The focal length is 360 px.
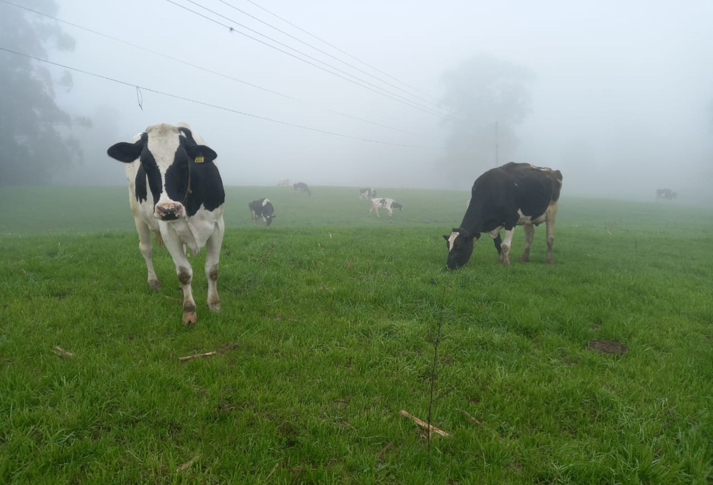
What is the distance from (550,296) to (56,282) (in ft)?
27.7

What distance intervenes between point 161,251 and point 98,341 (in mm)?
4677

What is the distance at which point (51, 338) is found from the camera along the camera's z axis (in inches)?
160

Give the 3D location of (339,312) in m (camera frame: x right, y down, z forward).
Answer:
(-0.25, 1.04, 5.40)

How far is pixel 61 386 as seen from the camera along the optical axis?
3271 mm

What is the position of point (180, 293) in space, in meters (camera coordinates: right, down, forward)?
(-2.91, 0.85, 6.00)

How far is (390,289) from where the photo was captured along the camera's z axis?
632 cm

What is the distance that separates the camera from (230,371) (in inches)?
145

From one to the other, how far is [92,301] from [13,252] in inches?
228

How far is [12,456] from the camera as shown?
2488mm

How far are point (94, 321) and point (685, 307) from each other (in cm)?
890

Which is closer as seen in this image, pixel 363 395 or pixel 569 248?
pixel 363 395

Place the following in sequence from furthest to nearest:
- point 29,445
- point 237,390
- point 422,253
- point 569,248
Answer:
point 569,248 → point 422,253 → point 237,390 → point 29,445

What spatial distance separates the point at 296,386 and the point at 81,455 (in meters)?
1.66

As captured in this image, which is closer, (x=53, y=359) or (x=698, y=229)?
(x=53, y=359)

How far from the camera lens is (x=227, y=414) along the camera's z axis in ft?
10.0

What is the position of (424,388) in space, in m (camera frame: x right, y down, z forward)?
(0.68, 1.47, 3.63)

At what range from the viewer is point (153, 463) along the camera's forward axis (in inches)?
98.5

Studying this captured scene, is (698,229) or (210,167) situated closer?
(210,167)

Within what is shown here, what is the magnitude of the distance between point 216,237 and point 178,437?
3280 millimetres

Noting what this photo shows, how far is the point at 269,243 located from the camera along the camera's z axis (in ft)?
33.4

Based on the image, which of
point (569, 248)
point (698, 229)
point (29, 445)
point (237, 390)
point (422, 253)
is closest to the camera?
point (29, 445)

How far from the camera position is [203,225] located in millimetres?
5215
